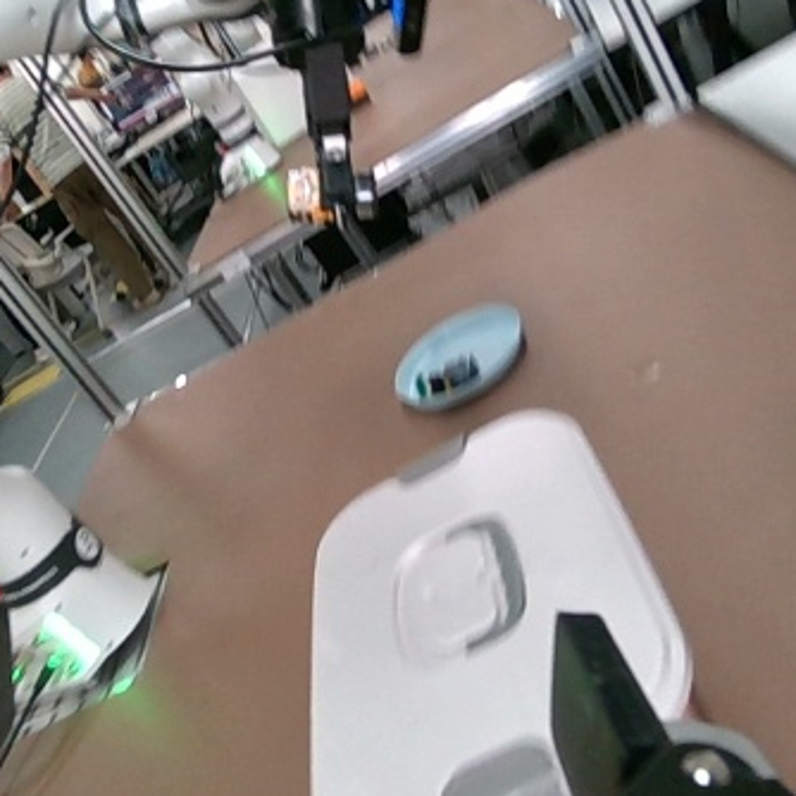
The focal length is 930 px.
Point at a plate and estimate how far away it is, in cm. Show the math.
Location: (458, 361)
Endpoints: (398, 397), (521, 323)
Apparent size = √((521 − 398)² + (397 − 323)²) = 144 px
Physical size ≈ 18.5 cm
Depth = focal length × physical size / apparent size = 930 × 18.5 / 144 = 119.5 cm
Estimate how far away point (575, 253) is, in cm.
130.0
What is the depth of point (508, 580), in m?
0.603
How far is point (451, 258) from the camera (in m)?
1.541
